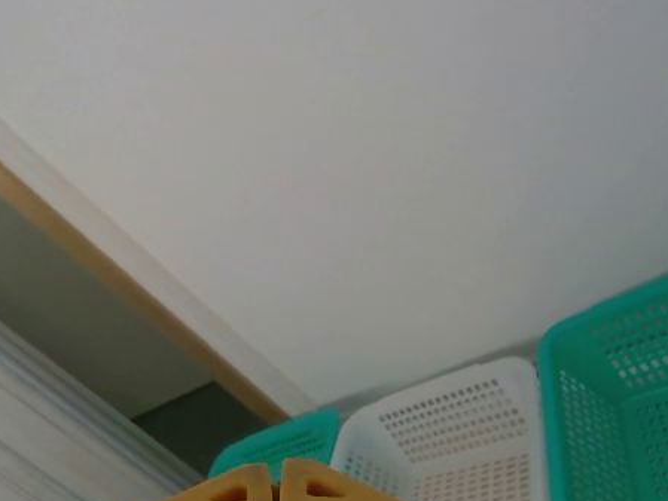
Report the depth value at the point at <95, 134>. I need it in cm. 72.8cm
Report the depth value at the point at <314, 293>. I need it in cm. 81.2cm
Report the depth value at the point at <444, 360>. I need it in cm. 83.9cm
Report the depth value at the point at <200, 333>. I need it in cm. 91.6cm
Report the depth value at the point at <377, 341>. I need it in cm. 84.5cm
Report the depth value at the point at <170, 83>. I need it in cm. 65.8cm
